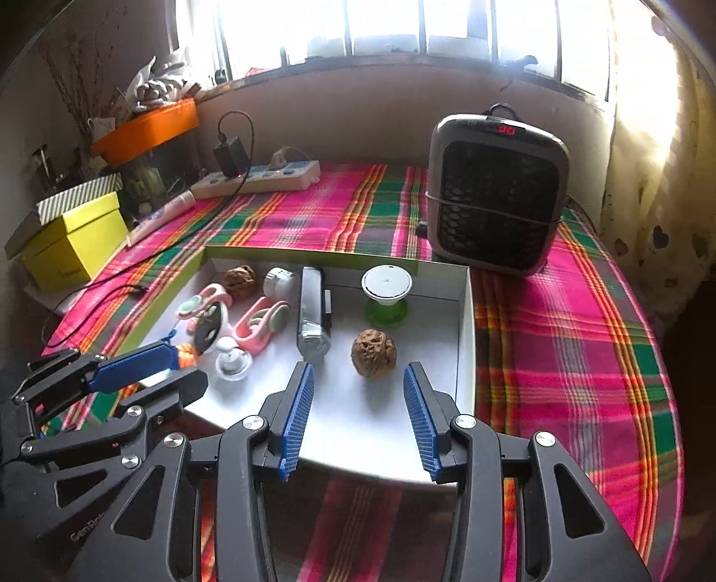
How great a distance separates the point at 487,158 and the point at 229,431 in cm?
21.7

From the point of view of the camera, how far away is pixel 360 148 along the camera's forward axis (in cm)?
48.3

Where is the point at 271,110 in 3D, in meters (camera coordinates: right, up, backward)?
(-0.177, 0.397, -0.457)

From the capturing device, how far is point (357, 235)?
0.28 m

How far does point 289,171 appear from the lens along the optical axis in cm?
39.3

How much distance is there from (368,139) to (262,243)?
32.8 cm

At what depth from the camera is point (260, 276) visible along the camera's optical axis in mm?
243

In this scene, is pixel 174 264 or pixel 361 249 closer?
pixel 361 249

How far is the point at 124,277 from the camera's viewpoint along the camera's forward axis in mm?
287

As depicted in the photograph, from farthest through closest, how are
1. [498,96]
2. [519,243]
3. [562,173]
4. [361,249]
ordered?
[498,96] > [361,249] > [519,243] > [562,173]

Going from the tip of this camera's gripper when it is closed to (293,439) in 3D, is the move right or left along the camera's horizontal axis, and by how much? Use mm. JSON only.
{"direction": "left", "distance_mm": 21}

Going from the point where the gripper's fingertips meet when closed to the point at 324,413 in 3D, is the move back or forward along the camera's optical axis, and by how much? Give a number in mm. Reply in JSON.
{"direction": "forward", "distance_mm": 26}

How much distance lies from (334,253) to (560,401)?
19.9 centimetres

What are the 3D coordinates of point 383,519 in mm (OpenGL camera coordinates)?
(14, -113, -109)

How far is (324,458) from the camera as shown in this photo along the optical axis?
5.31 inches

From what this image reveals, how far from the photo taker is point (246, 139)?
0.50 metres

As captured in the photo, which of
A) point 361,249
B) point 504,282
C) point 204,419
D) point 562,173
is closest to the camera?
point 204,419

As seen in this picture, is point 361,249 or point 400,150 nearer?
point 361,249

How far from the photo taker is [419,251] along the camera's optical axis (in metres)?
0.26

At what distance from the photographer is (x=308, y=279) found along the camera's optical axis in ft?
0.66

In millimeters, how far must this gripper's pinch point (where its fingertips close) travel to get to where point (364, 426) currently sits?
41

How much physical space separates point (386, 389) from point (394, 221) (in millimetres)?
204

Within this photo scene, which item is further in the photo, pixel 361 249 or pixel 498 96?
pixel 498 96

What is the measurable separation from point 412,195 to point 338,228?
0.13 metres

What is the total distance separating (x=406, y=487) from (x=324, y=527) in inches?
1.94

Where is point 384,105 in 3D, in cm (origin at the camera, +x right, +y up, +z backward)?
(5.3, 36.1, -41.9)

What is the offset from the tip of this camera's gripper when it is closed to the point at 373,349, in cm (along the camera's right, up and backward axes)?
(0.9, 0.7, -2.9)
